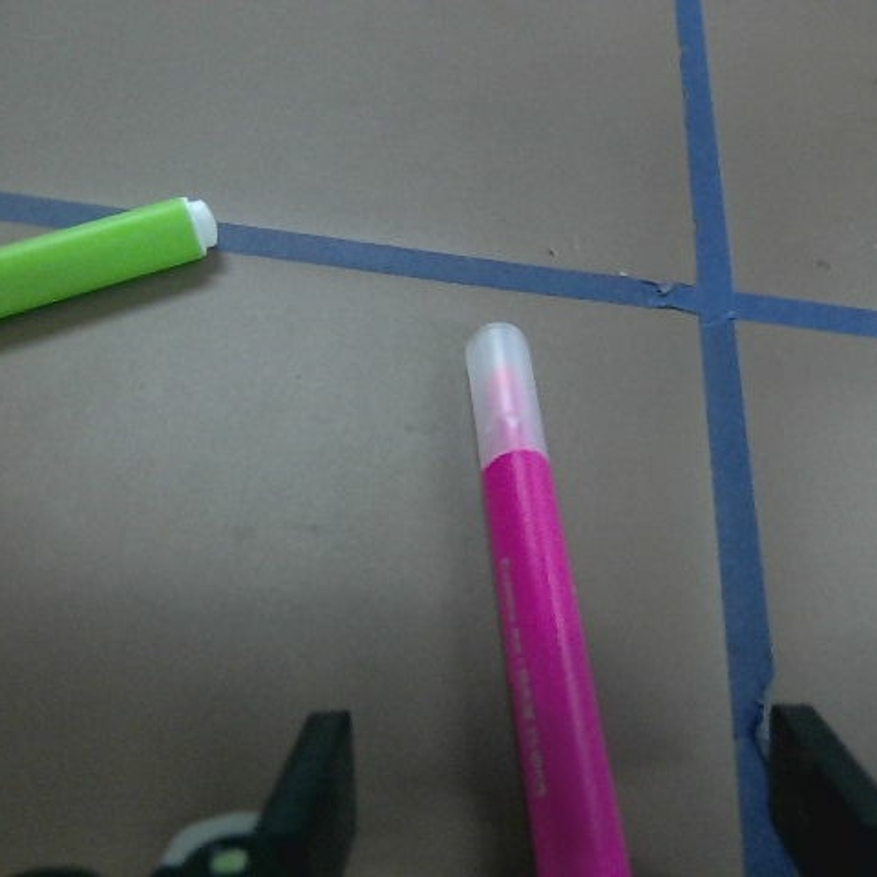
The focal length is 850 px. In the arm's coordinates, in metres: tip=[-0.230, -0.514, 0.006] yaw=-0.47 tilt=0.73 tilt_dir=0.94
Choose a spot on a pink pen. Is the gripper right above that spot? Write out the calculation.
Pink pen: pixel (574, 817)
Spot straight below the gripper: (557, 744)
Offset right in the picture ≈ 0.001 m
Offset up in the picture ≈ -0.014 m
Picture right, in the arm's axes = (cos(yaw), sin(yaw)) = (cos(-0.47), sin(-0.47)) = (0.892, -0.453)
Picture up, in the arm's axes = (-sin(yaw), cos(yaw)) = (0.453, 0.892)
Move = offset right × picture right + offset up × picture up = 0.001 × (0.892, -0.453) + (-0.014) × (0.453, 0.892) = (-0.005, -0.013) m
Goal = tip + move = (-0.230, -0.514) + (-0.005, -0.013) = (-0.235, -0.527) m
Length of the move = √((-0.005)² + (-0.013)²) = 0.014 m
Lined up (within 0.02 m)? 0.014 < 0.02, so yes
